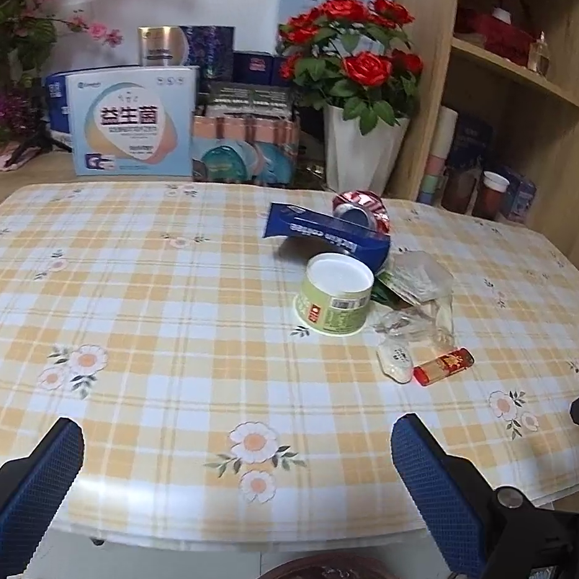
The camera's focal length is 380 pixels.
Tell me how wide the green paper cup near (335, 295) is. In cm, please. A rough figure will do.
I'd estimate 7 cm.

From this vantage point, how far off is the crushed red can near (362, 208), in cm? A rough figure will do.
It's roughly 51 cm from the lens.

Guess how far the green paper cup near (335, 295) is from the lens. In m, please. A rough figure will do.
Its depth is about 0.36 m.

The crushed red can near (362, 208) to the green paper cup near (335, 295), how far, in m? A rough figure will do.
Close to 0.21 m.

